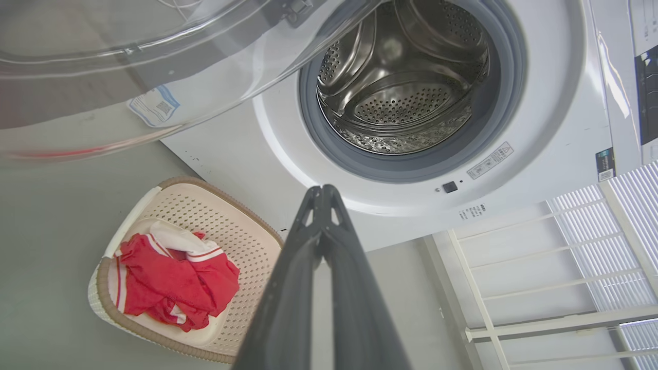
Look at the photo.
Question: Tell which is farther away: the point at <508, 85> or the point at <415, 172>.
Answer: That would be the point at <415, 172>.

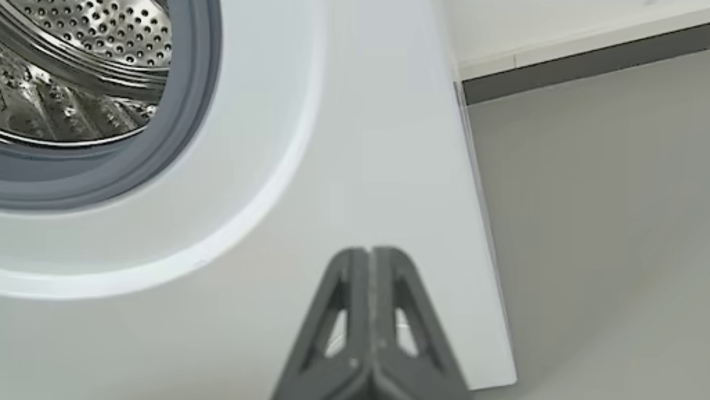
Question: Tell which is farther away: the point at <562, 385> or the point at <342, 168>.
Answer: That would be the point at <562, 385>.

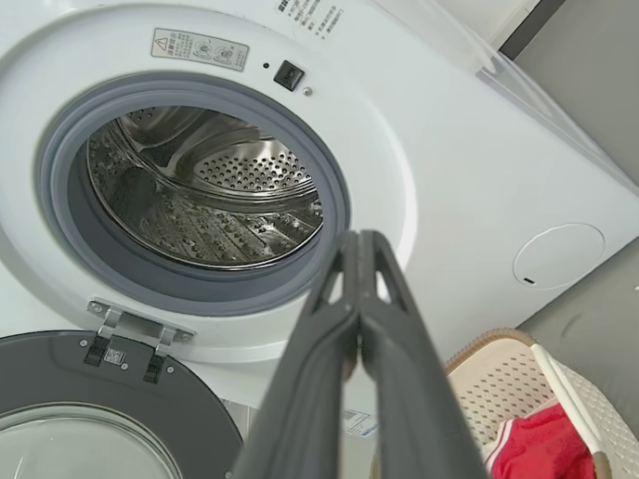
Question: Tell which is farther away: the point at <377, 171> or the point at <109, 299>.
Answer: That would be the point at <109, 299>.

